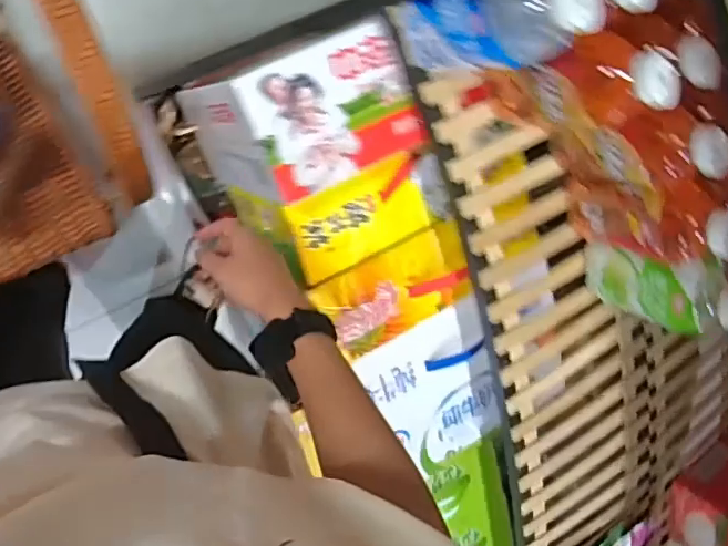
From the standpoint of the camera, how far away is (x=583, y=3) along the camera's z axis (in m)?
0.467

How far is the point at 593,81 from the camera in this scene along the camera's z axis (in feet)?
1.894

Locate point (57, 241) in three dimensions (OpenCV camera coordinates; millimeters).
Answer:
(-413, -45, 854)

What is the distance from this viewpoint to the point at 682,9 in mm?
632

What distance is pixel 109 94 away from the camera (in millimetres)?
674

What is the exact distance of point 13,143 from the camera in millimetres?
798

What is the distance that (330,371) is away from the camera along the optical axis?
1.690 ft

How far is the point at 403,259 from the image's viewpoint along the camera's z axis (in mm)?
818

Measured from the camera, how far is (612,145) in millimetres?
648

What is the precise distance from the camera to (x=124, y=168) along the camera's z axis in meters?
0.722
